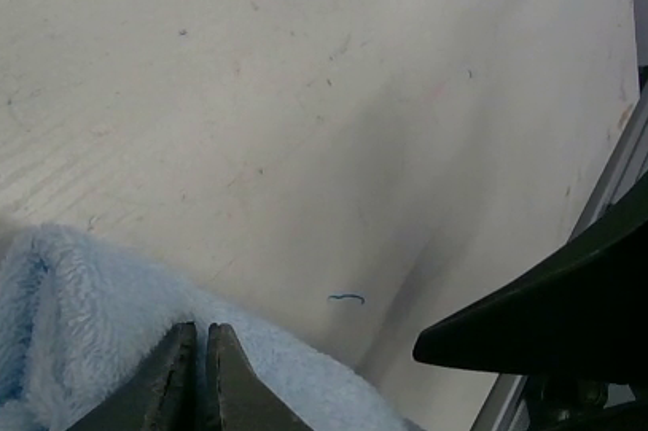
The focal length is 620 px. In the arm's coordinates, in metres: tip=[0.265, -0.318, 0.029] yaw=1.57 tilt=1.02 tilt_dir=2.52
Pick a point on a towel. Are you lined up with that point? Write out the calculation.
Towel: at (74, 310)
Spot straight below the gripper: (148, 317)
Offset right in the image ≈ -0.030 m
Offset up in the image ≈ 0.008 m
Image right, in the arm's axes = (cos(yaw), sin(yaw)) = (cos(1.57), sin(1.57)) = (0.001, 1.000)
Image up, in the arm's axes = (-sin(yaw), cos(yaw)) = (-1.000, 0.001)
Move = offset right · image right + offset up · image up = -0.030 · (0.001, 1.000) + 0.008 · (-1.000, 0.001) = (-0.008, -0.030) m
Goal = tip + move = (0.265, -0.318) + (-0.008, -0.030) = (0.257, -0.348) m
Distance to move = √((-0.008)² + (-0.030)²) = 0.031 m
Lined up (within 0.02 m)? 0.031 ≥ 0.02, so no
